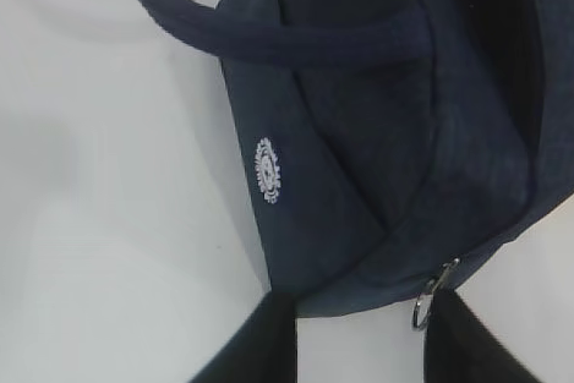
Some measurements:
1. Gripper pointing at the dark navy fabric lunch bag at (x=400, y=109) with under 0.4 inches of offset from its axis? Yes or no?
no
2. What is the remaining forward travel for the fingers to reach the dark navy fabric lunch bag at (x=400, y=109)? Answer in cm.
11.1 centimetres
